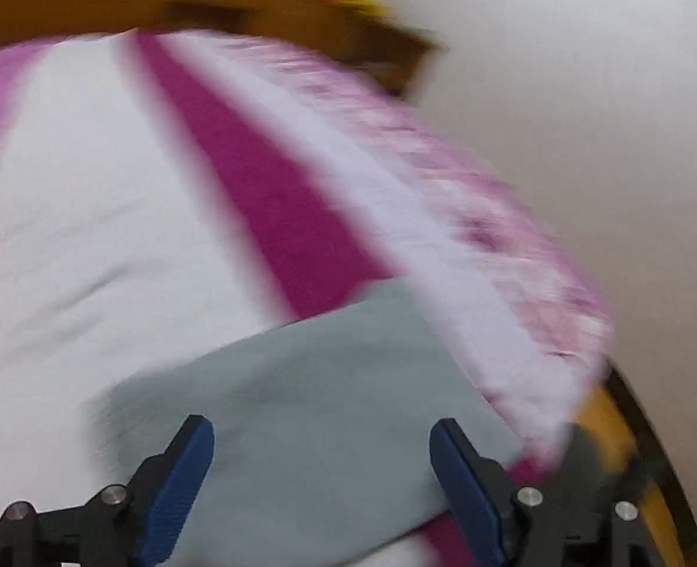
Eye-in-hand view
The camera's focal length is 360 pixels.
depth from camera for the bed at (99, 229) Approximately 30.0 centimeters
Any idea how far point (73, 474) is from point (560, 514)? Approximately 24.4 centimeters
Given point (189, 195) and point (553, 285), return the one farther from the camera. Point (553, 285)
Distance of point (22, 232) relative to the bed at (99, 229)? Approximately 9.2 centimeters
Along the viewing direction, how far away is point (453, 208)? Approximately 63.2 centimeters
